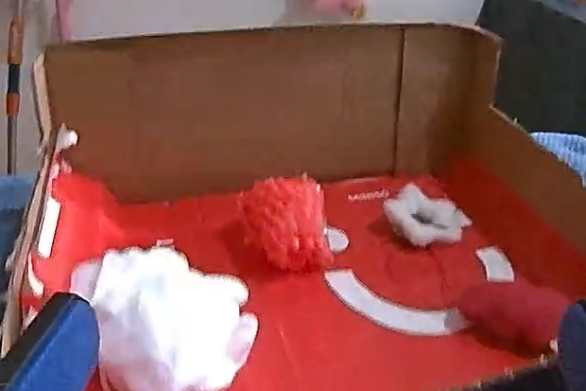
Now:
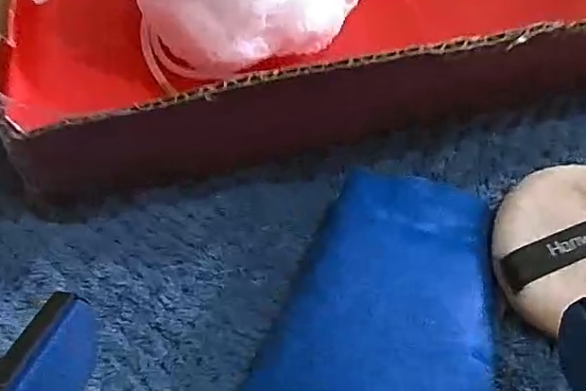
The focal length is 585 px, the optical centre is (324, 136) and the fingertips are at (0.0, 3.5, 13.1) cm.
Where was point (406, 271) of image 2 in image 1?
out of view
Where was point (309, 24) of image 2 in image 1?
[209, 387]
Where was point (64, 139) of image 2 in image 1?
out of view
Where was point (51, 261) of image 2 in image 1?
out of view
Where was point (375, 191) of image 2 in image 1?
out of view
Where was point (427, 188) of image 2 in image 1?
out of view
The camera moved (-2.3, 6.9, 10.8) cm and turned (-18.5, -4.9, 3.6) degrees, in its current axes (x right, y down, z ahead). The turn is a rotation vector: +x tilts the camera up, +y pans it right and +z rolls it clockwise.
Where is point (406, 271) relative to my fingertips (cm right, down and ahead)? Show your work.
Match in image 1: out of view, so can't triangulate
Estimated depth ≈ 13.4 cm
Right of the camera = (x − centre x) × depth ÷ focal length = (406 − 324) × 13.4 ÷ 585 = 1.9 cm
Down from the camera = (y − centre y) × depth ÷ focal length = (271 − 136) × 13.4 ÷ 585 = 3.1 cm
Offset = (right, down, depth) − fingertips = (1.9, 3.1, 13.4) − (0.0, 3.5, 13.1) = (1.9, -0.4, 0.3) cm
Would closing now pinch that exact spot? yes
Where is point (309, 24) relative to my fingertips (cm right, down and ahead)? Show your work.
Match in image 1: (209, 387)
Lens distortion: too large to triangulate
Estimated depth ≈ 18.3 cm
Right of the camera = (x − centre x) × depth ÷ focal length = (309 − 324) × 18.3 ÷ 585 = -0.5 cm
Down from the camera = (y − centre y) × depth ÷ focal length = (24 − 136) × 18.3 ÷ 585 = -3.5 cm
Offset = (right, down, depth) − fingertips = (-0.5, -3.5, 18.3) − (0.0, 3.5, 13.1) = (-0.5, -7.0, 5.2) cm
Would closing now pinch that exact spot? no
